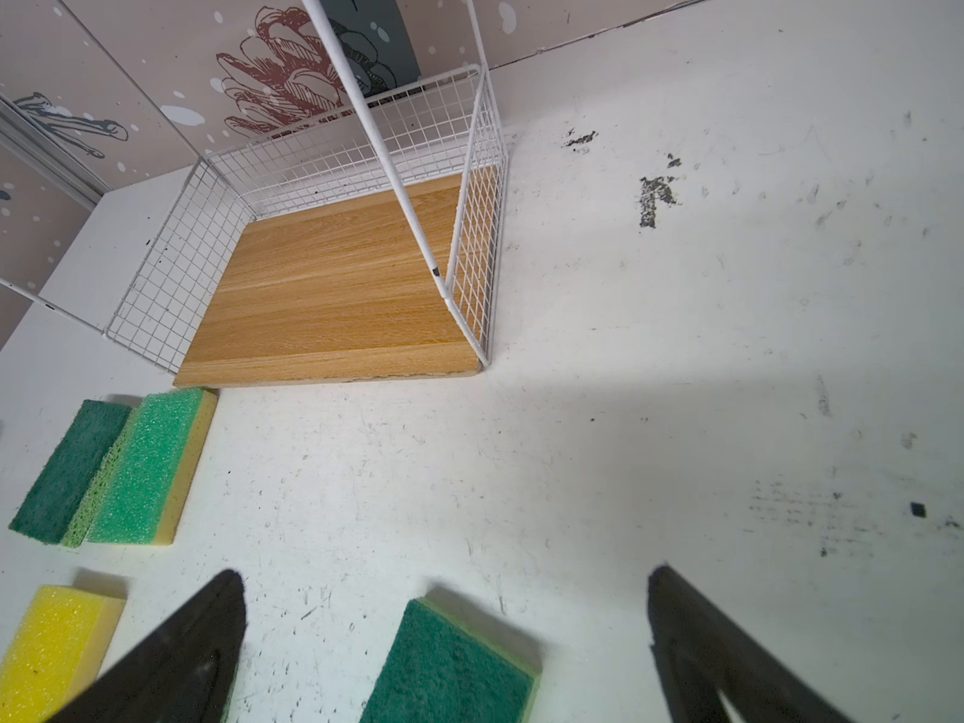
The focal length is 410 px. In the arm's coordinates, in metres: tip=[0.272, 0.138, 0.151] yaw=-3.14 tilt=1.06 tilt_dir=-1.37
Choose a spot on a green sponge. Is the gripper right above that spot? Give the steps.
Green sponge: pixel (450, 669)
Going straight down, the gripper lands at: (534, 606)
Error right in the picture ≈ -0.040 m
Error up in the picture ≈ -0.025 m
Picture right, in the arm's axes = (cos(yaw), sin(yaw)) = (cos(-3.14), sin(-3.14)) = (-1.000, -0.002)
Picture up, in the arm's axes = (-sin(yaw), cos(yaw)) = (0.002, -1.000)
Move = error right * picture right + error up * picture up = -0.040 * (-1.000, -0.002) + (-0.025) * (0.002, -1.000) = (0.040, 0.025) m
Target = tip + move = (0.272, 0.138) + (0.040, 0.025) = (0.312, 0.163) m
Length of the move = sqrt(0.040^2 + 0.025^2) = 0.047 m
Lined up (within 0.02 m)? 0.047 >= 0.02, so no
